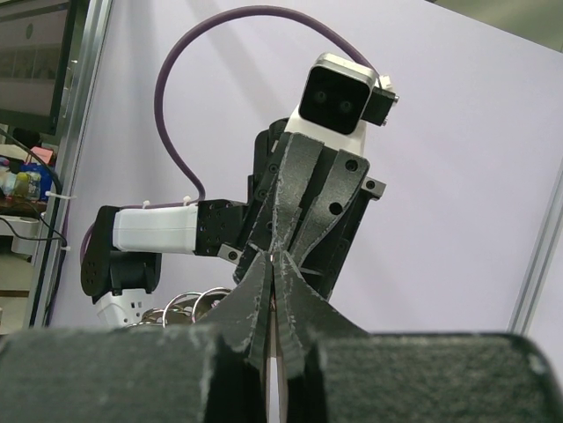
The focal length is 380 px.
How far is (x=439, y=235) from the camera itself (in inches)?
32.13

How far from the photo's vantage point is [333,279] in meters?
0.249

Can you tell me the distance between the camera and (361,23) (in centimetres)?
73.2

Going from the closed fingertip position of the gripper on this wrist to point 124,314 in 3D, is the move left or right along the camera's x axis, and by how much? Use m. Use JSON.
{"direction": "left", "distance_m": 0.205}

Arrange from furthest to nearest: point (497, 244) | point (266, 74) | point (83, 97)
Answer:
1. point (497, 244)
2. point (266, 74)
3. point (83, 97)

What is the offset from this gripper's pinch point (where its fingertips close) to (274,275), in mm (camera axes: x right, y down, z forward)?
(1, 0, -33)

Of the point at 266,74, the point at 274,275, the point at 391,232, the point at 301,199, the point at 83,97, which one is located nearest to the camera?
the point at 274,275

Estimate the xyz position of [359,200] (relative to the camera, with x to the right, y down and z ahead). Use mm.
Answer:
(53, -7, 259)

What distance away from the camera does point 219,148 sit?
710 mm

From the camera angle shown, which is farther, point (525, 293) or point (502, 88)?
point (525, 293)

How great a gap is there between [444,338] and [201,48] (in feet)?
2.425

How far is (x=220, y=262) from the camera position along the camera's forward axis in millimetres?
725

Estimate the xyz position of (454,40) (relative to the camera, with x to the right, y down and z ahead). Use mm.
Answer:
(350, -345, 772)

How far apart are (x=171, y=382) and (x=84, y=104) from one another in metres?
0.727

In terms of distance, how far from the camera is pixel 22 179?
2.310 m

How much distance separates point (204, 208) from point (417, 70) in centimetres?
58.4

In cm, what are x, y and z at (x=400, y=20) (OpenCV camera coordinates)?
(23.3, -37.3, 74.6)

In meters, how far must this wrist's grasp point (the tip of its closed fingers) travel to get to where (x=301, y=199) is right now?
0.082

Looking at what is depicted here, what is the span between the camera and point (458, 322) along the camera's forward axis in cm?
85.0

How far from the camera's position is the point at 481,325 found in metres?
0.862

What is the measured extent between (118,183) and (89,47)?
0.234 meters

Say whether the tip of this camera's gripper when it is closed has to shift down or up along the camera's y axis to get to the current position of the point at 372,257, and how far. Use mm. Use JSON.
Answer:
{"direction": "down", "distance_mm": 77}

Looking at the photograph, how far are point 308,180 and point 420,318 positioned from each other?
71.2 cm

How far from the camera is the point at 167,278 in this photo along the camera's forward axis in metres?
0.724

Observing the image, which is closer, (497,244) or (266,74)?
(266,74)

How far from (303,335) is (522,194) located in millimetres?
939

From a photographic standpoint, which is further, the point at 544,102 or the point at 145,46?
the point at 544,102
